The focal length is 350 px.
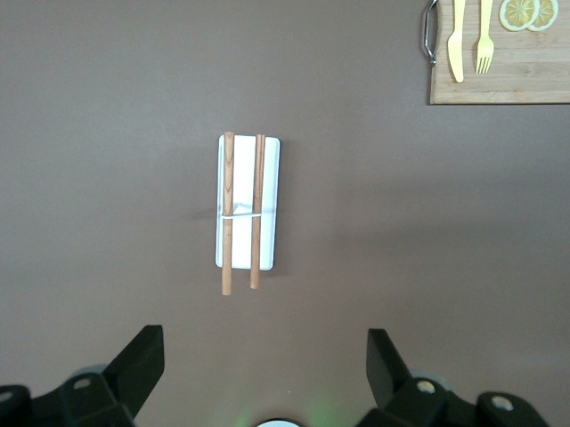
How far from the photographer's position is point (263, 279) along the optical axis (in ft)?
2.13

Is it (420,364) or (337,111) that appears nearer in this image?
(337,111)

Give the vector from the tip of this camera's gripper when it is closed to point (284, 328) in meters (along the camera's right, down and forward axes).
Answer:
(0.004, 0.154, 0.503)

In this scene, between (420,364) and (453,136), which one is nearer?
(453,136)

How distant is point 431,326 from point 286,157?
1.405ft

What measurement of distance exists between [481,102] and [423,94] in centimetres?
10.0

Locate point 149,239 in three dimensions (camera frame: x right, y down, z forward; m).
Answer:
(-0.255, 0.041, 0.633)

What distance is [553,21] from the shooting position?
56.3 centimetres

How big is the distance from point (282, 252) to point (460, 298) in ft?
1.16

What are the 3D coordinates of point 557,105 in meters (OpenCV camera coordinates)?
(0.470, -0.195, 0.597)

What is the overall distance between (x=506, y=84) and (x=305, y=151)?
360mm

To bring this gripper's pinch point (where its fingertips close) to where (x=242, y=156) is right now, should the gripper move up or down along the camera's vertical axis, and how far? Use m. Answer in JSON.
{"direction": "up", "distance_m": 0.169}

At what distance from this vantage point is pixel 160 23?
565mm

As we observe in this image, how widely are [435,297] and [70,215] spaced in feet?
2.29

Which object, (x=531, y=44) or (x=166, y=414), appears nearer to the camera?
(x=531, y=44)

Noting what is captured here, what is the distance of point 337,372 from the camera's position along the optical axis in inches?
26.96

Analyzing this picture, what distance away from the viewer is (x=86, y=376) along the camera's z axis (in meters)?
0.11

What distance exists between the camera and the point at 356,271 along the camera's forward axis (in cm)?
64.7

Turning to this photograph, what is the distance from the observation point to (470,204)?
62.6 centimetres

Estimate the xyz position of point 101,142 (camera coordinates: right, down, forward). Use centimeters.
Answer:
(-32.5, -13.1, 60.0)

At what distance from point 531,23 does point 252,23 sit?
1.502 ft

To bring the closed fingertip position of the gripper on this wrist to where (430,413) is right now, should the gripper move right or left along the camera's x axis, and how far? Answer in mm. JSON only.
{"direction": "right", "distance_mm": 49}

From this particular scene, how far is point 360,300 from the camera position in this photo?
2.158 feet

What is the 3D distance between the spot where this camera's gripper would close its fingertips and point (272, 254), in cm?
46.7

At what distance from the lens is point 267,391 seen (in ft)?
2.27
